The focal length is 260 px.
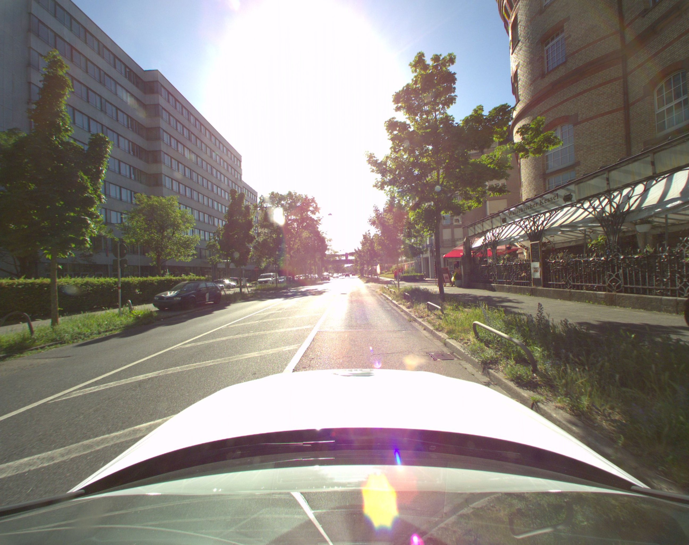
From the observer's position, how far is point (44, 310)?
11.0 metres

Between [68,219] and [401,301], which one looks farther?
[401,301]

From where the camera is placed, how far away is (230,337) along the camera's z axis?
643cm

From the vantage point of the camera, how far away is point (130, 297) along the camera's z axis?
50.0ft

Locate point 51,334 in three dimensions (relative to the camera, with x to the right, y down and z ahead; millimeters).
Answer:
(-8444, 1784, 7314)

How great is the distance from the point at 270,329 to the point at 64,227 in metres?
6.88

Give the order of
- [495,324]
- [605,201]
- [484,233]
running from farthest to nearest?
[484,233], [605,201], [495,324]

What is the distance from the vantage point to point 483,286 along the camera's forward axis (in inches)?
537

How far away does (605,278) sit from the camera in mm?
7168

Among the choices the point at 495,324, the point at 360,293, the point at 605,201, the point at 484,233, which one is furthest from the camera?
the point at 360,293

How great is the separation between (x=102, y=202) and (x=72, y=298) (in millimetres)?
6990

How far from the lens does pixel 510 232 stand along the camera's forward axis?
1247 cm

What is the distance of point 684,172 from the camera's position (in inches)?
257

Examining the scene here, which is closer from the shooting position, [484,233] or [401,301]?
[401,301]

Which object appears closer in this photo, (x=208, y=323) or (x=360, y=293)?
(x=208, y=323)

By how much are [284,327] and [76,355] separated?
471cm

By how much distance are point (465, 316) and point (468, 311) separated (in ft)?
3.87

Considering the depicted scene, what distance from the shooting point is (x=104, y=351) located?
625 cm

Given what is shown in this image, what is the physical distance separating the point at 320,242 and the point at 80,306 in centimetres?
4504

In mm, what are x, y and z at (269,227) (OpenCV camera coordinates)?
(-11212, -6064, 36110)

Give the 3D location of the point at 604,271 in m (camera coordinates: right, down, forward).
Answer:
(7.19, 0.01, 7.25)

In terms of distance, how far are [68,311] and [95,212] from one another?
6.94 meters

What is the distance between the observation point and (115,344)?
6.87 metres
